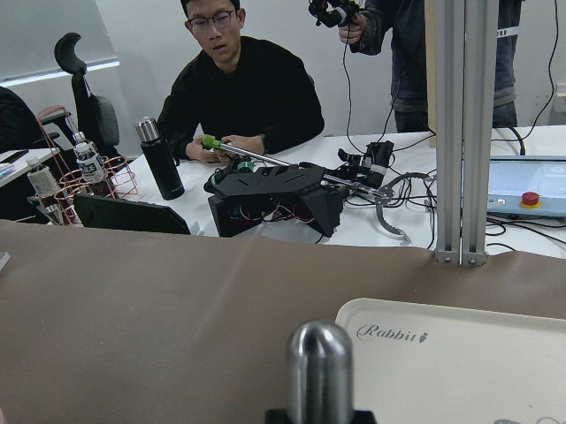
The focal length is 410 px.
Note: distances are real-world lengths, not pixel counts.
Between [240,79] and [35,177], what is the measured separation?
0.74 metres

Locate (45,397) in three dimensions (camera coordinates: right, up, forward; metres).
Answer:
(-0.326, -0.255, 0.556)

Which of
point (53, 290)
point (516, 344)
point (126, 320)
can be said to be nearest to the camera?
point (516, 344)

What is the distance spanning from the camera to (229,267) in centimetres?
71.7

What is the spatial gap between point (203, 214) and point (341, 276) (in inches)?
22.74

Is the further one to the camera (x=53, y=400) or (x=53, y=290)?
(x=53, y=290)

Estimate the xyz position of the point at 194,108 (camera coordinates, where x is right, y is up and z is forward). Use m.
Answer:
(-0.348, 0.397, 1.581)

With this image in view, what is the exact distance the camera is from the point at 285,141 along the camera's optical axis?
139.8 cm

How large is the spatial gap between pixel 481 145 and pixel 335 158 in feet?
2.51

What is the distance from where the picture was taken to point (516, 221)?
2.672ft

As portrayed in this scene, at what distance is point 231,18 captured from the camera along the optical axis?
4.555ft

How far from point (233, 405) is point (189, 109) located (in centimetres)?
130.2

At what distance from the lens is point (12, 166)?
189.5 centimetres

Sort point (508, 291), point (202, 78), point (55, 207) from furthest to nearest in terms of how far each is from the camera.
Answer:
point (202, 78) → point (55, 207) → point (508, 291)

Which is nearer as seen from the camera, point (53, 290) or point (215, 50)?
point (53, 290)

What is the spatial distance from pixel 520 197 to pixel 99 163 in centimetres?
110.2

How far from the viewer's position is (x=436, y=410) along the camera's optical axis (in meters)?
0.43

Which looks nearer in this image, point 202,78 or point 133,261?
point 133,261

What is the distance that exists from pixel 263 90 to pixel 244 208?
0.66 meters

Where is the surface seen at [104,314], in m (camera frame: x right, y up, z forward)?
(-0.299, -0.173, 0.681)

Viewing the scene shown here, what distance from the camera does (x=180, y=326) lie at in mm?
619

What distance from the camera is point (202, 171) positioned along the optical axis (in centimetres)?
137.0

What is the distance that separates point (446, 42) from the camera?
0.45m
